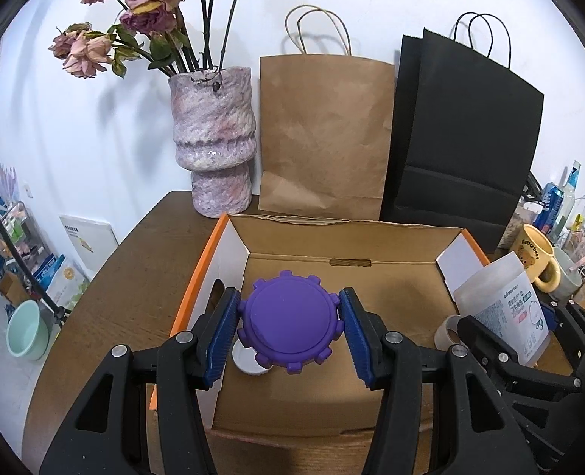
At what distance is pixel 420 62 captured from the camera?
0.633 ft

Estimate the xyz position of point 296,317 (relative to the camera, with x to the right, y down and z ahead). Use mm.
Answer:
(2, 37, 105)

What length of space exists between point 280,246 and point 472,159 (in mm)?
307

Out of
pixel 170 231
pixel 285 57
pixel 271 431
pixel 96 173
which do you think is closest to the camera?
pixel 271 431

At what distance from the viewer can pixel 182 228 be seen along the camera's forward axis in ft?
1.169

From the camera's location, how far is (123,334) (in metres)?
0.199

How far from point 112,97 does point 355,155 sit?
21.55 inches

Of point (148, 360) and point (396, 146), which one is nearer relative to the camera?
point (148, 360)

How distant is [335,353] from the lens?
0.209 metres

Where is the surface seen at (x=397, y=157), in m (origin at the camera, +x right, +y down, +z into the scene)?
(0.151, -0.113, 0.297)

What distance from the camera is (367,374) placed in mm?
67

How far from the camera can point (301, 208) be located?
1.238 ft

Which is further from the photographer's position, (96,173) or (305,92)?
(96,173)

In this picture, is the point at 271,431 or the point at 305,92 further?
the point at 305,92

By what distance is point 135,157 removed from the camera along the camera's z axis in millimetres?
439

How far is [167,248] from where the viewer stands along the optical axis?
12.49 inches

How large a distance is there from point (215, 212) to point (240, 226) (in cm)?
11.1

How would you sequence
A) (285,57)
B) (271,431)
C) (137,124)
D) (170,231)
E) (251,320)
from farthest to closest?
(137,124)
(170,231)
(285,57)
(271,431)
(251,320)

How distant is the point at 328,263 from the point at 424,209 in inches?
6.66

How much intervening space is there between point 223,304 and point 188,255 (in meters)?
0.240

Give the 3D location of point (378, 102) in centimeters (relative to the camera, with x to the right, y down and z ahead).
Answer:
(12.4, -19.1, 27.6)

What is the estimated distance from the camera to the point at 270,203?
0.392 m

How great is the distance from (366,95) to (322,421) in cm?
38.6
